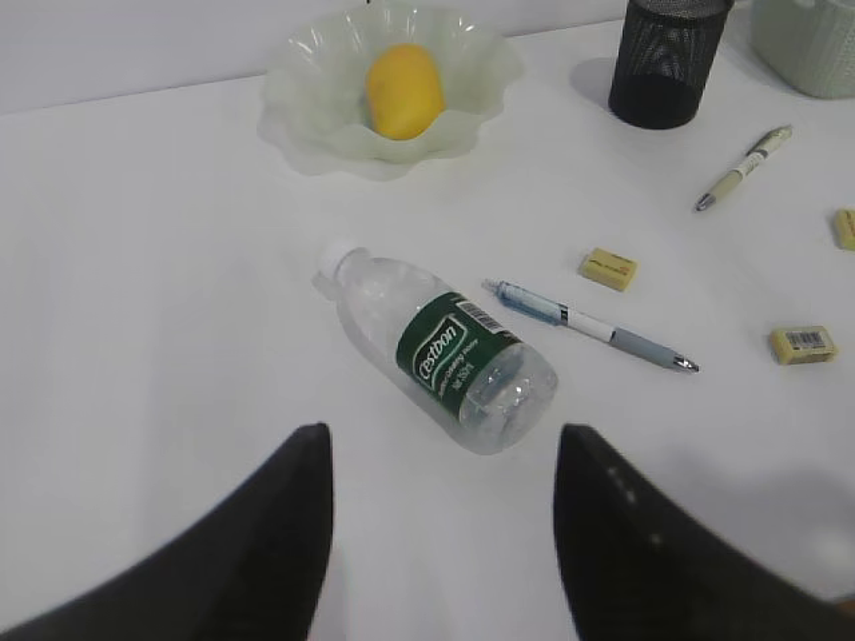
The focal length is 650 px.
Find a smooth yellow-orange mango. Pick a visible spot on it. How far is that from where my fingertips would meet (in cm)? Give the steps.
Where the fingertips would meet: pixel (440, 469), depth ~ 12.0 cm
Smooth yellow-orange mango: pixel (402, 80), depth ~ 53.9 cm
Ahead = object depth - fingertip depth = 53.9 - 12.0 = 41.9 cm
Right of the fingertips ~ -2.3 cm
Down from the fingertips ~ -20.8 cm
Straight-line distance = sqrt(ahead**2 + right**2 + down**2) = sqrt(41.9**2 + (-2.3)**2 + (-20.8)**2) = 46.8 cm
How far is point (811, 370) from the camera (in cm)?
41.0
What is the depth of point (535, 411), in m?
0.373
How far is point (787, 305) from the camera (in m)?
0.444
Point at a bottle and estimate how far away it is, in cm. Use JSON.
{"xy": [490, 379], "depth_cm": 35.3}
